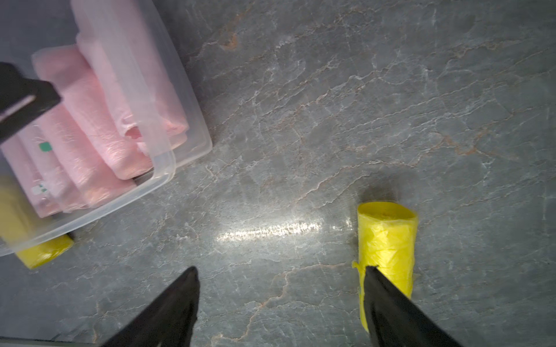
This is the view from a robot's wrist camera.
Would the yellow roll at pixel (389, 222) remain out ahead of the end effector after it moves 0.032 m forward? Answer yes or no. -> Yes.
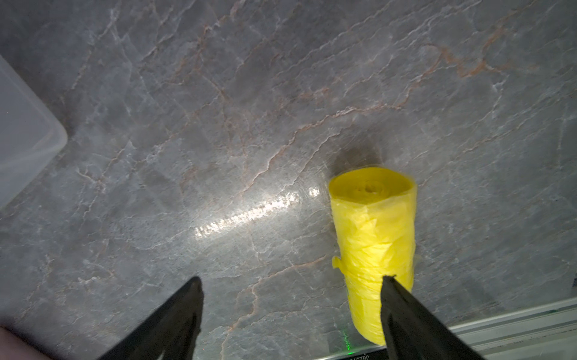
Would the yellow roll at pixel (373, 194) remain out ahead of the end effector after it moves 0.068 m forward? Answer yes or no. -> No.
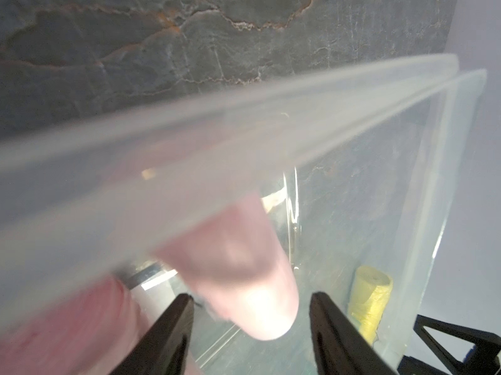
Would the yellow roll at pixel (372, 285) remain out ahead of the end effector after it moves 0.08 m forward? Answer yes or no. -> Yes.
